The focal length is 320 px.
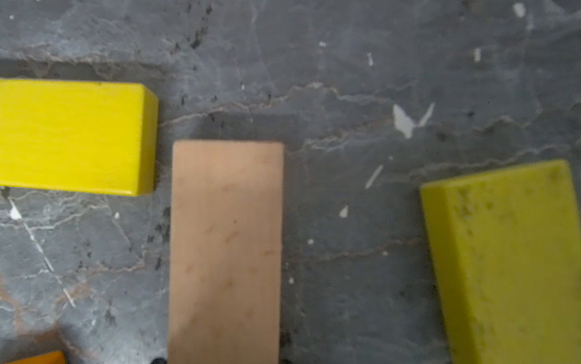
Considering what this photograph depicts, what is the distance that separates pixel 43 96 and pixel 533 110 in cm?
13.9

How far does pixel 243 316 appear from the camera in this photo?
0.08 meters

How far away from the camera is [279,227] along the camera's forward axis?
0.08 metres

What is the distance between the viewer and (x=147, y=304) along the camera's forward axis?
93mm

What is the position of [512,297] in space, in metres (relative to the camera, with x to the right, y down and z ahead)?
(0.053, 0.027, 0.091)

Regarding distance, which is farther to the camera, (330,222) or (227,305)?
(330,222)

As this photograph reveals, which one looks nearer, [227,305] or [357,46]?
[227,305]

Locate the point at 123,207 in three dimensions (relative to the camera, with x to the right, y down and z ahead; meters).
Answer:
(-0.053, 0.008, 0.093)

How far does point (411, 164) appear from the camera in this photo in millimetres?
103

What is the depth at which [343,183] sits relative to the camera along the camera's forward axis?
10.0cm

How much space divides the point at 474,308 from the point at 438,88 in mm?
57

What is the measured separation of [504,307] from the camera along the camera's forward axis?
0.298ft

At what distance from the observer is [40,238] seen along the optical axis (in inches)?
3.54

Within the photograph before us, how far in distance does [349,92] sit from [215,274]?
2.48 inches

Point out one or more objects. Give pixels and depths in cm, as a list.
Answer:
- yellow bar (3, 136): 7.7 cm
- tan block (225, 242): 8.0 cm

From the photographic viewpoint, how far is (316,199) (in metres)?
0.10
